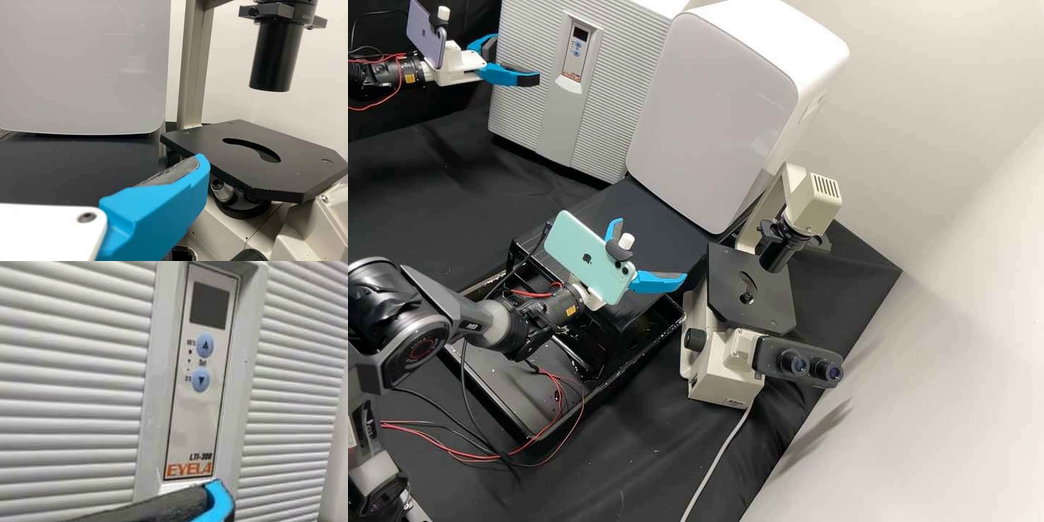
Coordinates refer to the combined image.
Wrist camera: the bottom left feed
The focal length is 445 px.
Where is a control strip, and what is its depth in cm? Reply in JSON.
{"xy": [205, 404], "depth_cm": 24.7}
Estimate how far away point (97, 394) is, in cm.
20.4
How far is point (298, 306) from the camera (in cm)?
27.8
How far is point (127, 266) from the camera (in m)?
0.201
